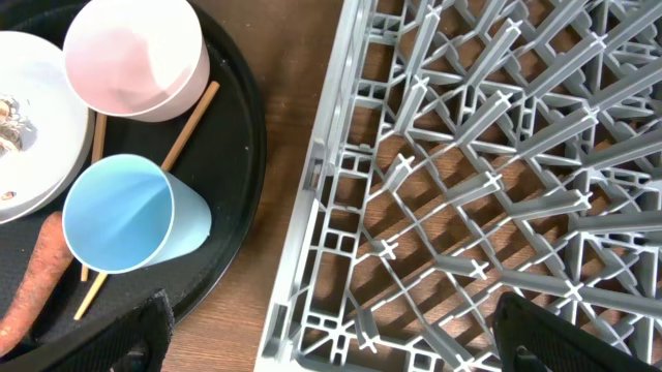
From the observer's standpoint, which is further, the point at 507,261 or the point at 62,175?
the point at 62,175

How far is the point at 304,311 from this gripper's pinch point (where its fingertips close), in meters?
0.18

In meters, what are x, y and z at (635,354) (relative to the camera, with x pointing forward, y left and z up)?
(0.255, -0.235, -0.130)

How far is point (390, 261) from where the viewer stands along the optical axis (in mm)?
286

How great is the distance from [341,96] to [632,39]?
10.92 inches

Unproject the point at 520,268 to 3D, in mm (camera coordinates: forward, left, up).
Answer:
(264, -153, -66)

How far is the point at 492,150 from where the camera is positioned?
0.29m

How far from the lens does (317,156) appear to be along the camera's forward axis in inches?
8.28

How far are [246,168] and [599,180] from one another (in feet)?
0.98

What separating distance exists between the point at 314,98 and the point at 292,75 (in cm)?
3.3

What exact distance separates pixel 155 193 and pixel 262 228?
0.10 metres

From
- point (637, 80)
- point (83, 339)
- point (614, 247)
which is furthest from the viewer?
point (614, 247)

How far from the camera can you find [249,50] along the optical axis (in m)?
0.33

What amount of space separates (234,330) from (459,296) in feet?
0.63

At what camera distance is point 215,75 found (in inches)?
12.59

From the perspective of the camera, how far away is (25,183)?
0.31 m

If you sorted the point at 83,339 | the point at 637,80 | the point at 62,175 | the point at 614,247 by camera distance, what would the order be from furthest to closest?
the point at 62,175, the point at 614,247, the point at 637,80, the point at 83,339

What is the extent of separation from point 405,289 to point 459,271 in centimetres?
5.9

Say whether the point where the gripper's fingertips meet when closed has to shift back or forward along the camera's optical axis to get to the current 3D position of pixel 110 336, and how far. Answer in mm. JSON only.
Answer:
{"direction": "back", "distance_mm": 25}

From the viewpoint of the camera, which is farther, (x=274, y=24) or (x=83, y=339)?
(x=274, y=24)

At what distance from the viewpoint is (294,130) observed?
31.1 centimetres

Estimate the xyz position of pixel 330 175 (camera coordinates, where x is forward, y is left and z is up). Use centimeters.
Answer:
(28.3, -0.2, 0.9)

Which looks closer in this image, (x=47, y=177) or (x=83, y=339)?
(x=83, y=339)

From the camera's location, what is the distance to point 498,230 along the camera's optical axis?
11.22 inches

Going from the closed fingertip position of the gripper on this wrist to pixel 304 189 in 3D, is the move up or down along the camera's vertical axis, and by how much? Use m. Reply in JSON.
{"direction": "up", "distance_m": 0.032}

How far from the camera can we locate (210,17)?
1.030 feet

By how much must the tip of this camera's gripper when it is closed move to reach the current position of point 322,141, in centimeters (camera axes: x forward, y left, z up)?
(10.9, 0.3, 6.2)
